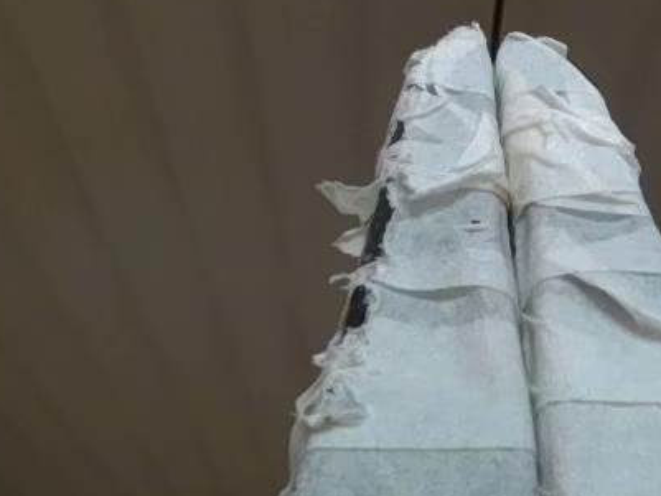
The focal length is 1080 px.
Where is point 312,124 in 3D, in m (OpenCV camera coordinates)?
(-0.007, -0.054, 0.462)

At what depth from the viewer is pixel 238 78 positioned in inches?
17.13

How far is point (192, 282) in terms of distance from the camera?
1.973 feet

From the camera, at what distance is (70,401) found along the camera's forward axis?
30.69 inches

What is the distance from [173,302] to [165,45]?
0.239m

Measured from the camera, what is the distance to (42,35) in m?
0.416

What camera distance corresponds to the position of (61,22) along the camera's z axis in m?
0.409

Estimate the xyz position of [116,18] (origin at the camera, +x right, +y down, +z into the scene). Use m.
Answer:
(-0.081, -0.087, 0.405)

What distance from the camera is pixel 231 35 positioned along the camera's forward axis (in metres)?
0.410

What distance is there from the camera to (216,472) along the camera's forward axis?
0.914 meters

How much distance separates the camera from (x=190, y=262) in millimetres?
581

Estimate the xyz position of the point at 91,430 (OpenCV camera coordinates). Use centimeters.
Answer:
(-17.9, 13.5, 83.7)

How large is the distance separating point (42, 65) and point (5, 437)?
0.496m

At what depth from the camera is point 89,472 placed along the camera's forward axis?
933 millimetres
